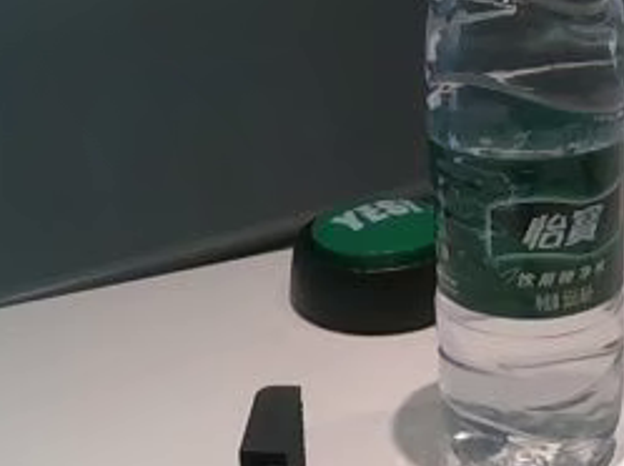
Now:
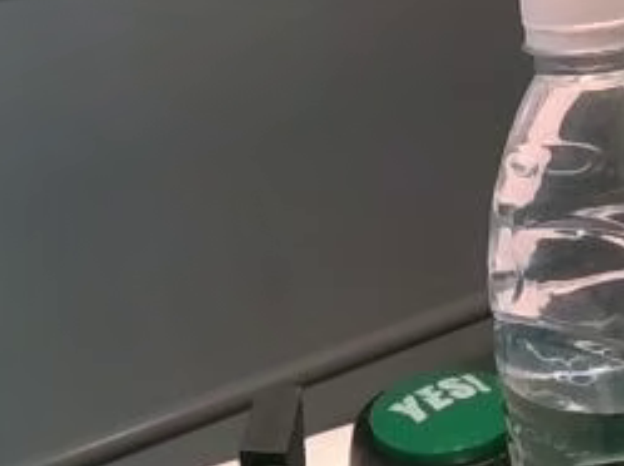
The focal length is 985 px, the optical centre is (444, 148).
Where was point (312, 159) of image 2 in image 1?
[267, 48]
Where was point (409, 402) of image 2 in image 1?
[348, 215]
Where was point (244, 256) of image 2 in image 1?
[196, 137]
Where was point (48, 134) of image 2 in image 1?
out of view
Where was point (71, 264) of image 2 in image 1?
[27, 128]
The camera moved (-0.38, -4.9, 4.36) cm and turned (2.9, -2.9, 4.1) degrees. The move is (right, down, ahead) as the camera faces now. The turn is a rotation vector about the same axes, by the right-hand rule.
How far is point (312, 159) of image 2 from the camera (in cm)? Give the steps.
Match in image 1: (267, 48)
Lens distortion: small
Without the rotation = (267, 48) rotated by (-2.9, 2.9, -4.1) degrees = (314, 110)
Disparity in y = 110 - 159 = -49 px
Pixels from centre = 110 - 148 = -38 px
Depth = (focal length * move down - pixels from centre * move ahead) / disparity = (985 * (-4.9) - (-38) * 4.36) / (-49) = (-4826.5 - (-165.68)) / (-49) = -4660.82 / (-49) = 95.1 cm
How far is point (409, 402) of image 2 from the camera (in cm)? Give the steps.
Match in image 1: (348, 215)
Lens distortion: small
Without the rotation = (348, 215) rotated by (-2.9, 2.9, -4.1) degrees = (405, 270)
Disparity in y = 270 - 402 = -132 px
Pixels from centre = 270 - 148 = 122 px
Depth = (focal length * move down - pixels from centre * move ahead) / disparity = (985 * (-4.9) - 122 * 4.36) / (-132) = (-4826.5 - 531.92) / (-132) = -5358.42 / (-132) = 40.6 cm
